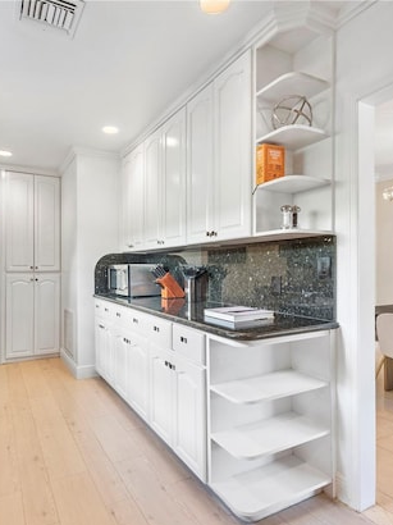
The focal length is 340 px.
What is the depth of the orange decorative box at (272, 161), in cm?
184.3
